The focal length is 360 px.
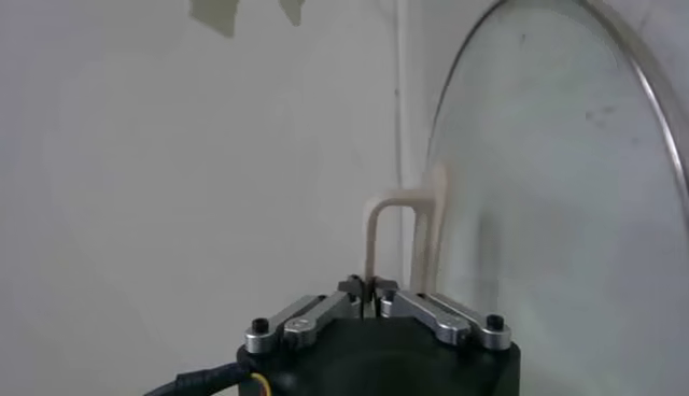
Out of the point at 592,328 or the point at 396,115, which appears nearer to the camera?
the point at 592,328

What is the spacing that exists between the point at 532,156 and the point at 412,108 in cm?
30.4

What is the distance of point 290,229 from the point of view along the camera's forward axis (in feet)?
2.026

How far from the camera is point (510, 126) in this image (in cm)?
19.9

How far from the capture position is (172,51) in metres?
0.561

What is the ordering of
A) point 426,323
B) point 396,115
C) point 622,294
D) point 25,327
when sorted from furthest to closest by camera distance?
point 25,327
point 396,115
point 426,323
point 622,294

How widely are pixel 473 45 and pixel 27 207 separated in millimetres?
740

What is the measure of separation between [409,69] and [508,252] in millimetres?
335

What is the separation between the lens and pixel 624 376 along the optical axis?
0.129 meters

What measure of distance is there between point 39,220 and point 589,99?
0.787 meters

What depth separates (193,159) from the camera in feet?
1.948

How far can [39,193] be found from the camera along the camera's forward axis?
602mm

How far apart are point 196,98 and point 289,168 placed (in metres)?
0.186

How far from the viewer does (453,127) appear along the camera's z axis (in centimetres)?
29.2

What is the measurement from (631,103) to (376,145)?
47.8 cm

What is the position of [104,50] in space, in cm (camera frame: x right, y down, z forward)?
(-38.4, -24.6, 56.4)

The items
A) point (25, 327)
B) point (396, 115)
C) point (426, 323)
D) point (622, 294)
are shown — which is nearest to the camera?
point (622, 294)

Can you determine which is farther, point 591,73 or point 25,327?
point 25,327

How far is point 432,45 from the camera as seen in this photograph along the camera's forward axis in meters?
0.356

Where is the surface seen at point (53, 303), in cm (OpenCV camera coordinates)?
(-52.9, 18.2, 63.9)

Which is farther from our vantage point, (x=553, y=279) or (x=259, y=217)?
(x=259, y=217)

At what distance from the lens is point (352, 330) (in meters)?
0.164

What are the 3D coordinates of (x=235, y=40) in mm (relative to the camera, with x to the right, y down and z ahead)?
(-173, -258, 558)
